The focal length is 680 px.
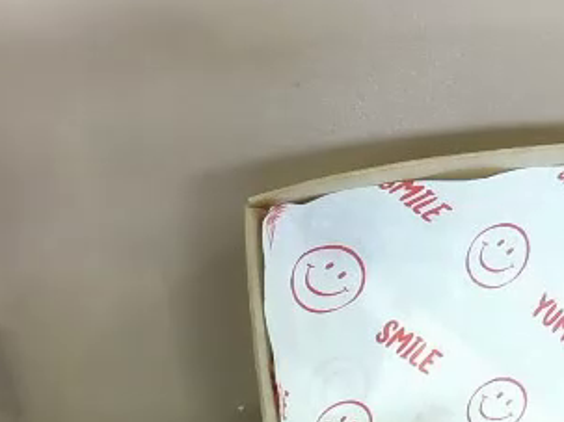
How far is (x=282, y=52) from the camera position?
0.509ft

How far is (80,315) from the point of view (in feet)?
0.534

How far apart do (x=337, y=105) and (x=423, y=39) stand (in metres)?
0.026

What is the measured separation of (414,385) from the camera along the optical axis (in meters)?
0.173

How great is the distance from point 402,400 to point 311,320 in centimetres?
3.5

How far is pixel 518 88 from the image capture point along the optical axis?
161mm

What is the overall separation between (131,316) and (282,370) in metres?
0.041

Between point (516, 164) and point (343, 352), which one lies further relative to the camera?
point (343, 352)

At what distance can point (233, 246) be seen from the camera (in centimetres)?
16.3

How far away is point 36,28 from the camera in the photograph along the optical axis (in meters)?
0.149

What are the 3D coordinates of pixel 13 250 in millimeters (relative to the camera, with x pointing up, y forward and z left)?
(-8, 158, 66)

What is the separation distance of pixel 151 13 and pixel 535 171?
10.1cm

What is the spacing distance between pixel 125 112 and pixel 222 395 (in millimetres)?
76

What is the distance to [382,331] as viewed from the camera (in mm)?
169

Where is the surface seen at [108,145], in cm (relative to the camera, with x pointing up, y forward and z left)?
(1.6, 15.6, 4.1)

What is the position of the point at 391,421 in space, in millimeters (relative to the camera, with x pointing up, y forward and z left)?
(-57, 175, -30)

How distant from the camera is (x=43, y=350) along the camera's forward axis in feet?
0.537

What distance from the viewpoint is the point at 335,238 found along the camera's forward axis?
16.3cm

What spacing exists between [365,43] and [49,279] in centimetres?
9.6
